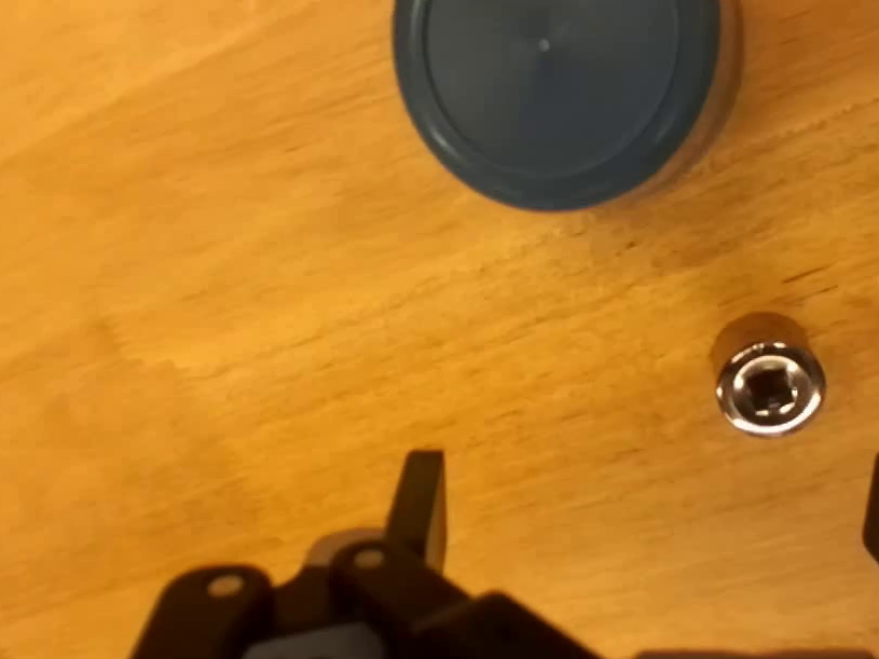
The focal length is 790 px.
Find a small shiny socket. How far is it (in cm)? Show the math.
Pixel: (770, 375)
Endpoints: (717, 399), (810, 352)
Apparent size = sqrt((810 - 717)**2 + (399 - 352)**2) = 104 px
Actual size ~ 2.5 cm
Distance = focal length * actual size / apparent size = 790 * 2.5 / 104 = 19.0 cm
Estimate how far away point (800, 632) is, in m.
0.26
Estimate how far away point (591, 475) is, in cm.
25.2
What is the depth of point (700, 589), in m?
0.26
